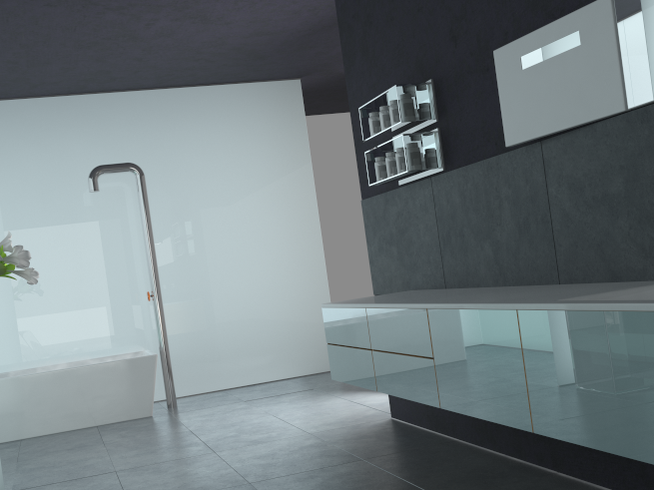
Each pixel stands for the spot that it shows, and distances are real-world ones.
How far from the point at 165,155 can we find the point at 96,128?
0.87m

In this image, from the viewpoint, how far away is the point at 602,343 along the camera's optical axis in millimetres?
3208

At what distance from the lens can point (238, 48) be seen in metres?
9.55

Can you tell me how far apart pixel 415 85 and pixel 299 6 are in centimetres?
283

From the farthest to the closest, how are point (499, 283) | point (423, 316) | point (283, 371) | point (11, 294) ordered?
point (283, 371) → point (11, 294) → point (499, 283) → point (423, 316)

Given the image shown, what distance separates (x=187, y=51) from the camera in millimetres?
9382

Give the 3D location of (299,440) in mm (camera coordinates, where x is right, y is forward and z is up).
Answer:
(-224, 7004, -1563)

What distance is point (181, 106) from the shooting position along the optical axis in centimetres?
1094

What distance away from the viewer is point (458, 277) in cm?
588

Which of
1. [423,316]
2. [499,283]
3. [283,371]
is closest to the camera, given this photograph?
[423,316]

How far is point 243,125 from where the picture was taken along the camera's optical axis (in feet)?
36.6

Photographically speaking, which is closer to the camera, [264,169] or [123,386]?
[123,386]

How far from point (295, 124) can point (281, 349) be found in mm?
2879

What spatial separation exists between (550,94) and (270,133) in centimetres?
703

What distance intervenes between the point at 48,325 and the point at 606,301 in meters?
8.30

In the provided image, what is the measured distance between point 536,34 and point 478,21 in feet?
2.57

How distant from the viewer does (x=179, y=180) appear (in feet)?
35.7

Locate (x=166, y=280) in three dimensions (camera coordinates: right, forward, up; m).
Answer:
(-1.96, 10.75, -0.44)

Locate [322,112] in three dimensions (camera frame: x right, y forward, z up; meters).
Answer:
(-0.08, 14.18, 2.11)

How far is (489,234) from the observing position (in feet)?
17.8

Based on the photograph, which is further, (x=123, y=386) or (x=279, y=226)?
(x=279, y=226)

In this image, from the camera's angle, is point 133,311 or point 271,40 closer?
point 271,40

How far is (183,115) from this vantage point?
10.9 m
